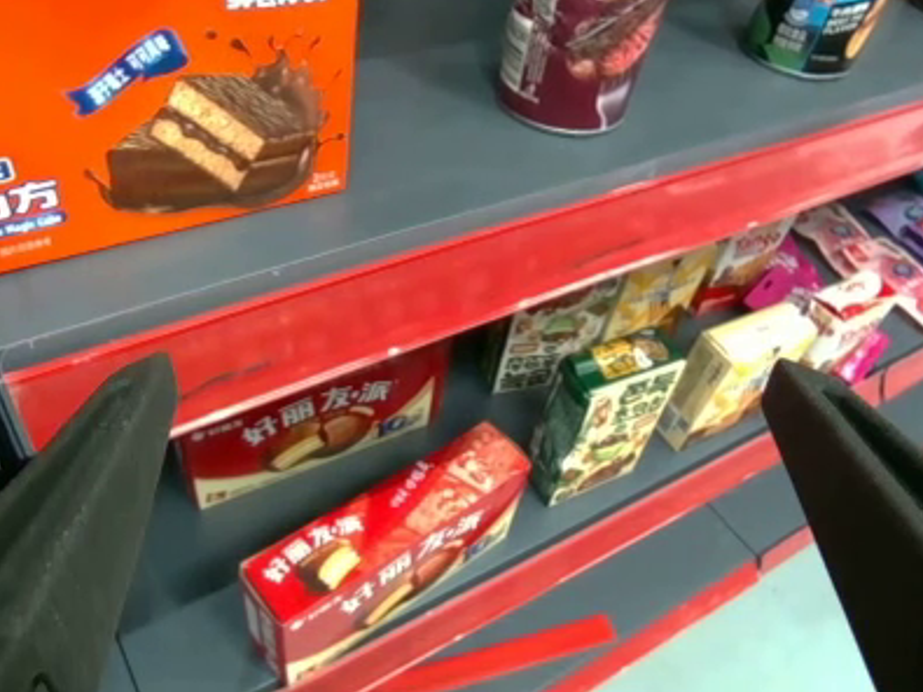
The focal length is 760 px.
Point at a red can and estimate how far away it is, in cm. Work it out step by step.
Location: (583, 26)
Endpoints: (506, 43), (640, 62)
Size in pixels = √((640 − 506)² + (62 − 43)²) = 135 px
True size ≈ 6.1 cm
Depth = focal length × true size ÷ size in pixels = 760 × 6.1 ÷ 135 = 34.3 cm
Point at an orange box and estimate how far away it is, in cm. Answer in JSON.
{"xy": [29, 127], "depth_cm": 23.3}
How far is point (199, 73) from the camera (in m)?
0.25
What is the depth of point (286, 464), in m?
0.70
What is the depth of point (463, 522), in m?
0.60
